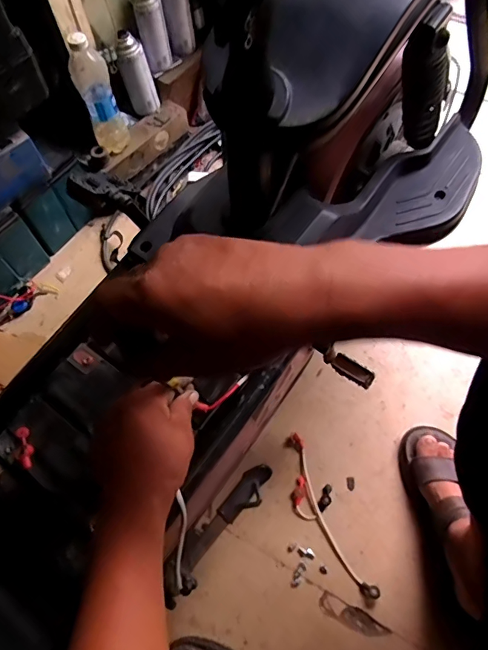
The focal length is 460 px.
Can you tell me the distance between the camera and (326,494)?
2.487 ft

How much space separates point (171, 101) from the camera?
3.338ft

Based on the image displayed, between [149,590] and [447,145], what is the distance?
626 millimetres

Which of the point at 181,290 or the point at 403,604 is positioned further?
the point at 403,604

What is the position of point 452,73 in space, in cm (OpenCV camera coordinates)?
(33.7, -40.6, 74.0)

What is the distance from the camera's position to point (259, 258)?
25.3 centimetres

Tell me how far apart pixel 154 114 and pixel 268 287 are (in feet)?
3.003

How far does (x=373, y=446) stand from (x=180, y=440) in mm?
505

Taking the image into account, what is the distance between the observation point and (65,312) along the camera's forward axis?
3.114ft

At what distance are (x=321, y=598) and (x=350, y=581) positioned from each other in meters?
0.053

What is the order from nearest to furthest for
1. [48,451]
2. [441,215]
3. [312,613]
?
[48,451] → [441,215] → [312,613]

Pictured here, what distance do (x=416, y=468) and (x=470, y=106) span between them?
1.801 feet

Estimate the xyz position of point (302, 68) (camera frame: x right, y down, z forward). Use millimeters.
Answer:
(50, -220, 393)

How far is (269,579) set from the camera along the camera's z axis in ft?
2.339

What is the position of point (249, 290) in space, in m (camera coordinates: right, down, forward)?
(0.003, -0.018, 0.241)

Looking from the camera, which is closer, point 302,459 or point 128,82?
point 302,459

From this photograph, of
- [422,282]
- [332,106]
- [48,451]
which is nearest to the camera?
[422,282]

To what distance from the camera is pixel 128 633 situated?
28.1 centimetres

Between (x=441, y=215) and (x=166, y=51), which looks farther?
(x=166, y=51)

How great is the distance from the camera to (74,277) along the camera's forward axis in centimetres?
97.4

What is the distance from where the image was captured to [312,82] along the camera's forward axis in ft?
1.283

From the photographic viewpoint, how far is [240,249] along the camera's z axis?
0.849 feet

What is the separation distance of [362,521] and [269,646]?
0.230 metres
